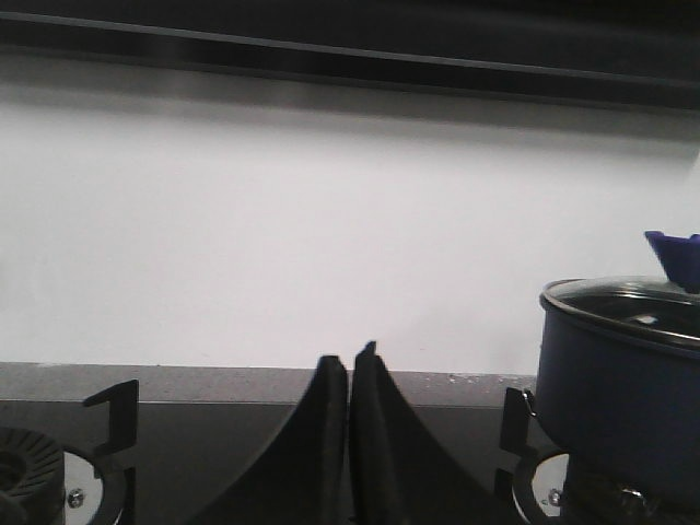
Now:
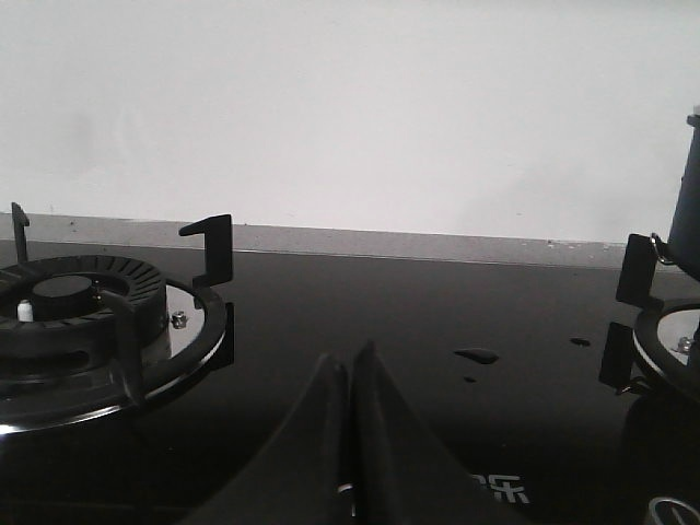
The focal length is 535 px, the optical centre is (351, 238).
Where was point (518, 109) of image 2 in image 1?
[416, 256]
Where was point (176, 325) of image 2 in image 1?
[72, 504]
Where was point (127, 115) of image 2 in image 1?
[42, 262]
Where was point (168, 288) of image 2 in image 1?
[68, 458]
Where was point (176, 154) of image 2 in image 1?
[90, 299]
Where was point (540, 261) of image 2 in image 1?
[441, 399]
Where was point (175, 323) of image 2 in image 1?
[71, 502]
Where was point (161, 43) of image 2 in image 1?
[82, 196]
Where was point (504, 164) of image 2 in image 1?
[407, 304]
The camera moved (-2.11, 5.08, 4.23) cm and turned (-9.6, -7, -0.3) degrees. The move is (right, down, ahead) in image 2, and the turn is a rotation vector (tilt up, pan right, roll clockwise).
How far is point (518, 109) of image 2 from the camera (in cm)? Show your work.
In image 1: (416, 256)
Lens distortion: small
With the camera's turn undone = (416, 256) rotated by (9.6, 7, 0.3) degrees = (485, 166)
Disparity in y = 166 - 109 = 57 px
Pixels from centre = 166 - 238 = -72 px
Depth = (focal length · move down - pixels from centre · move ahead) / disparity = (535 · 5.08 - (-72) · 4.23) / 57 = (2717.8 - (-304.56)) / 57 = 3022.36 / 57 = 53.0 cm
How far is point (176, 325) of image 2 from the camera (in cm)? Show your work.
In image 1: (72, 504)
Lens distortion: small
With the camera's turn undone = (72, 504) rotated by (9.6, 7, 0.3) degrees = (164, 388)
Disparity in y = 388 - 325 = 63 px
Pixels from centre = 388 - 238 = 150 px
Depth = (focal length · move down - pixels from centre · move ahead) / disparity = (535 · 5.08 - 150 · 4.23) / 63 = (2717.8 - 634.5) / 63 = 2083.3 / 63 = 33.1 cm
